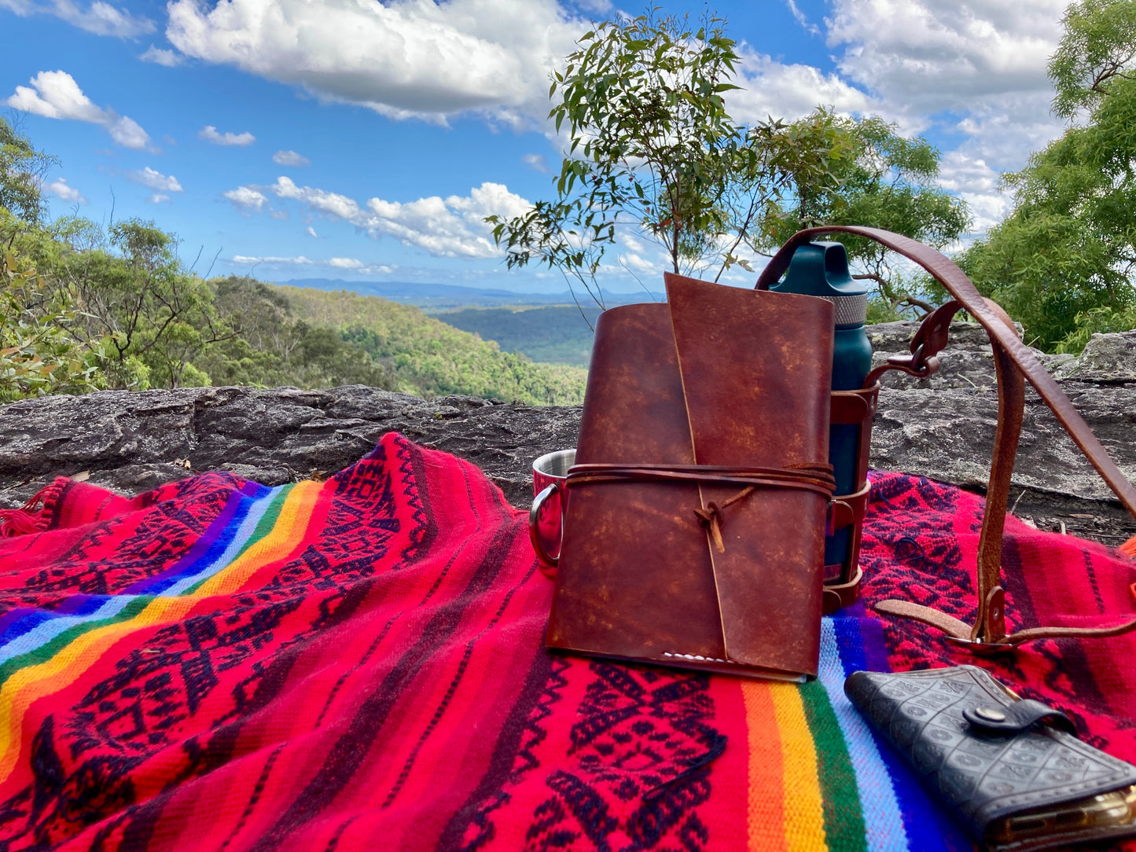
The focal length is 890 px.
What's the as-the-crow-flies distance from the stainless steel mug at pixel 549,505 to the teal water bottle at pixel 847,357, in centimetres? 29.6 cm
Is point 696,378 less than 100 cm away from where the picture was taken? yes
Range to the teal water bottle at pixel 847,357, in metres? 0.543 m
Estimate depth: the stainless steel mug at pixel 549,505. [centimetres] 74.6 cm
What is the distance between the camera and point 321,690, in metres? 0.511 m
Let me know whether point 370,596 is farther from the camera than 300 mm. yes
